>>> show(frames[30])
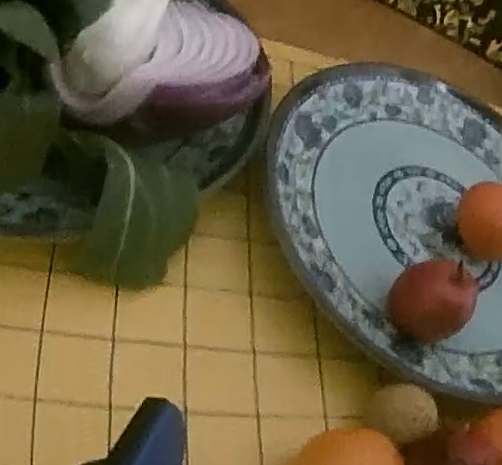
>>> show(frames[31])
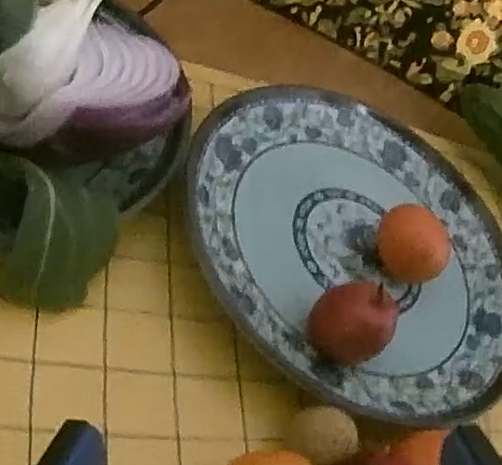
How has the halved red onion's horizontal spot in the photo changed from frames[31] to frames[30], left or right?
right
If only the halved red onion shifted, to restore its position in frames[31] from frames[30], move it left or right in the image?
left
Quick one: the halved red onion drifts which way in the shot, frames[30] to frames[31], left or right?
left
